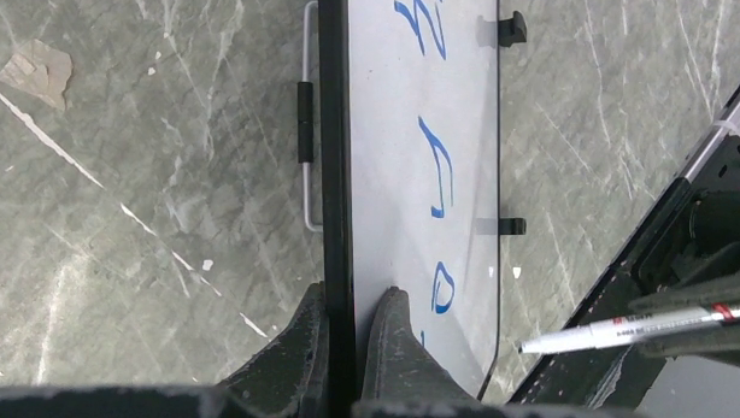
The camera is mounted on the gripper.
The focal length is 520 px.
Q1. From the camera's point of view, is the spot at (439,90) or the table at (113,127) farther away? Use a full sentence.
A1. Comparing the spot at (439,90) and the table at (113,127), the more distant object is the table at (113,127).

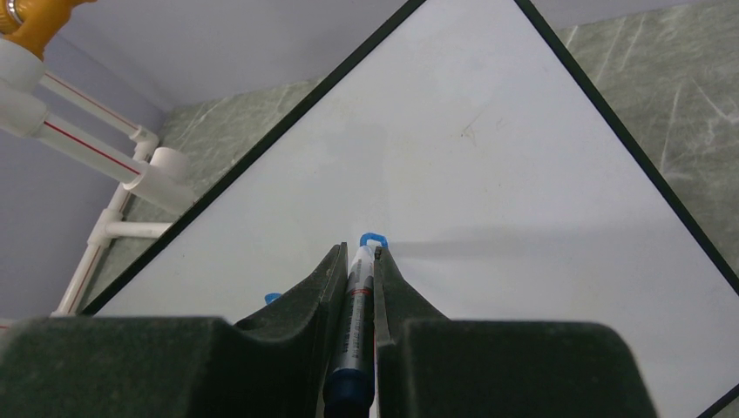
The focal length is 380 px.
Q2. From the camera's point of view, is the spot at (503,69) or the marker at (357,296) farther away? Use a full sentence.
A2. Comparing the spot at (503,69) and the marker at (357,296), the more distant object is the spot at (503,69).

